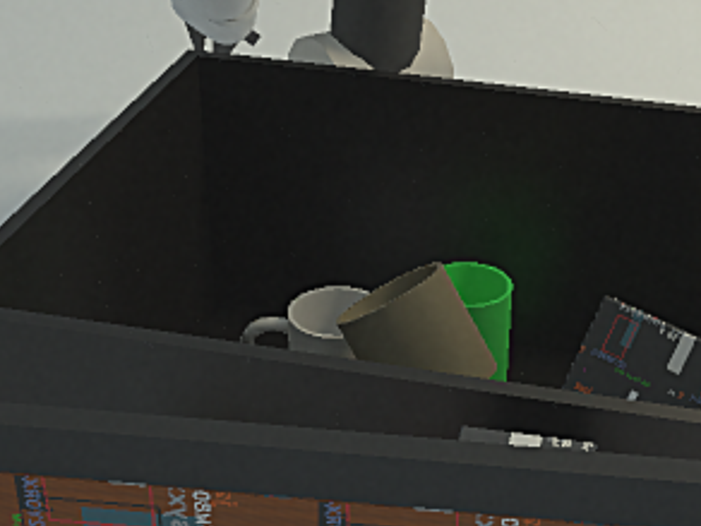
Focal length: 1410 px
### closest to cam between the surface at (493,349) and the box at (658,363)?
the box at (658,363)

### closest to cam between the surface at (164,231) and the mug at (418,327)?
the mug at (418,327)

### closest to cam between the surface at (692,85) and the surface at (181,102)?
the surface at (181,102)

